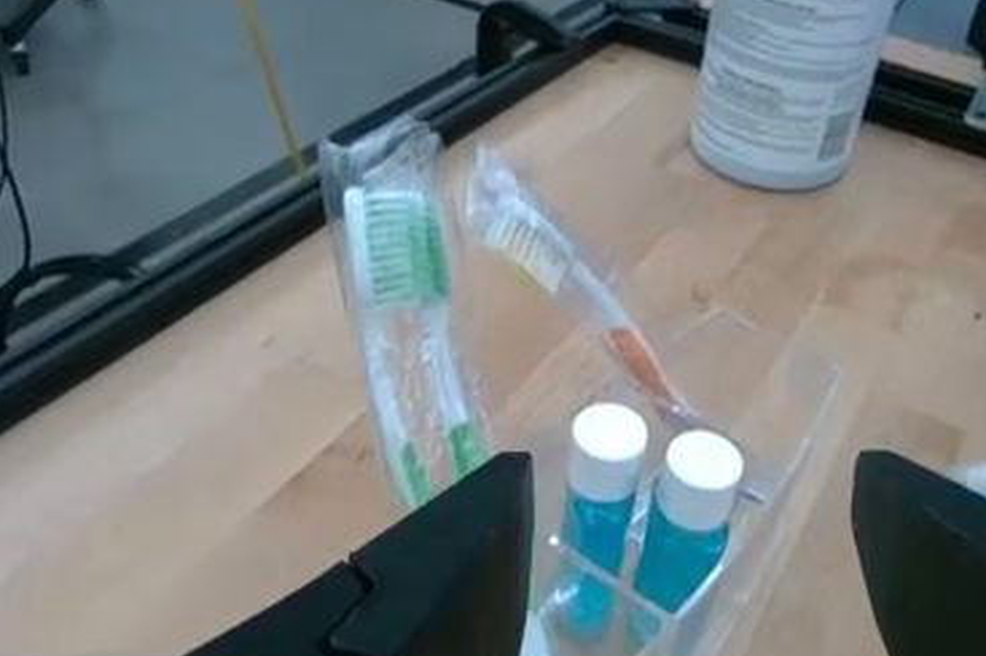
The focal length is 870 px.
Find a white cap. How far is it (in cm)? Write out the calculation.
Location: (705, 463)
Opposite edges: (684, 528), (714, 433)
Size in the image = sqrt((714 - 684)^2 + (528 - 433)^2) = 100 px
Physical size ≈ 2.9 cm
Depth = focal length * physical size / size in the image = 870 * 2.9 / 100 = 25.2 cm
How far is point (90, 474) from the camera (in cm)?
33.9
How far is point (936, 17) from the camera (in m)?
3.115
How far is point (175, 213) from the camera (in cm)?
186.5
